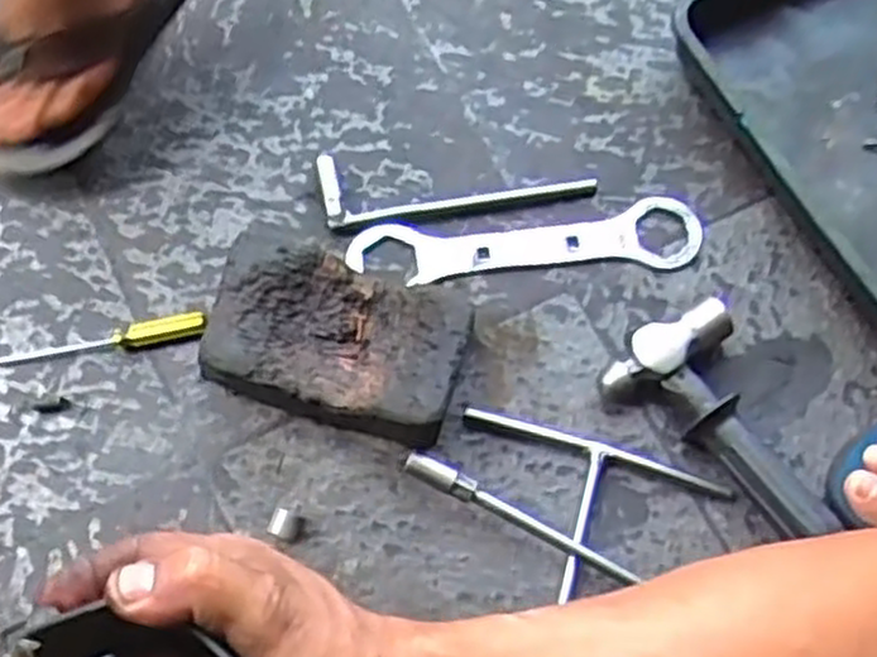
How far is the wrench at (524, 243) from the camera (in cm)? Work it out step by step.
Edge pixels: (345, 252), (702, 230)
Real span across the line of sight ≈ 27.4 cm
Apparent span = √((702 - 345)² + (252 - 230)²) = 358 px
Focal length ≈ 920 px
Depth = focal length × real span / apparent span = 920 × 27.4 / 358 = 70.4 cm
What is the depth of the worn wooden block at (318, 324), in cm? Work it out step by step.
Edge pixels: (217, 297), (457, 379)
Real span across the line of sight ≈ 17.8 cm
Apparent span = √((457 - 217)² + (379 - 297)²) = 254 px
Depth = focal length × real span / apparent span = 920 × 17.8 / 254 = 64.5 cm
